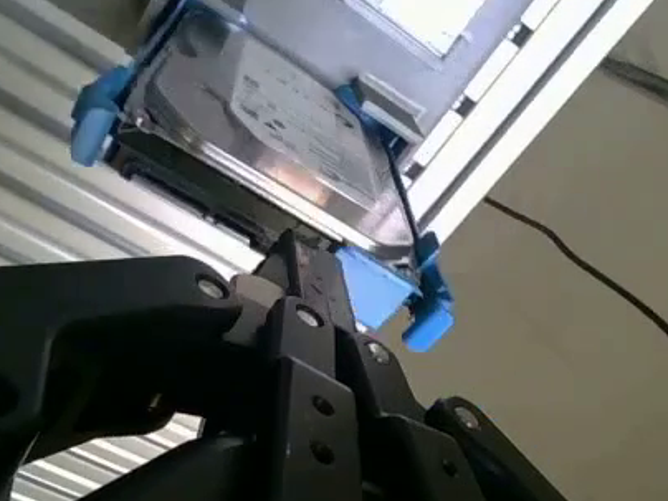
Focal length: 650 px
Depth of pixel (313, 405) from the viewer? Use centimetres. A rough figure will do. 9
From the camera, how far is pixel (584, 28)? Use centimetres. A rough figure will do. 32
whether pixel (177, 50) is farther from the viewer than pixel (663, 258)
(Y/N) N
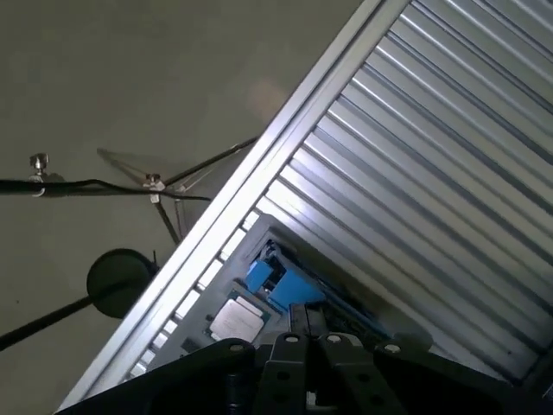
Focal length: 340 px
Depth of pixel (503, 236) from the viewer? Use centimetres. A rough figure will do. 34
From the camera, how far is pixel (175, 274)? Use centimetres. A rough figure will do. 35
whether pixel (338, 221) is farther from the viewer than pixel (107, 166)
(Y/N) N
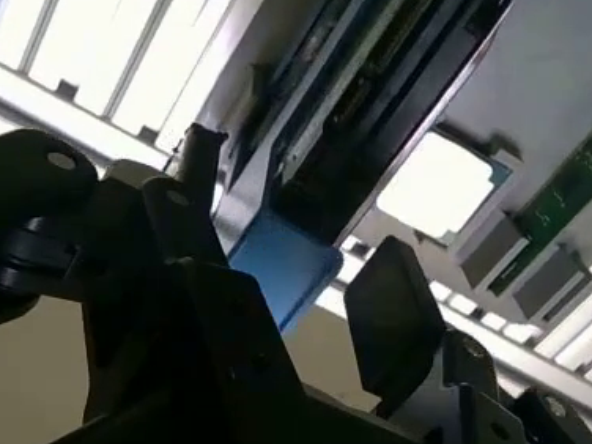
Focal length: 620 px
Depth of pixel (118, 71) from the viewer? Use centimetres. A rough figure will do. 27
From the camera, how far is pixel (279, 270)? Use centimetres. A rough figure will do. 13
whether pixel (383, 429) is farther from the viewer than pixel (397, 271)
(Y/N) N
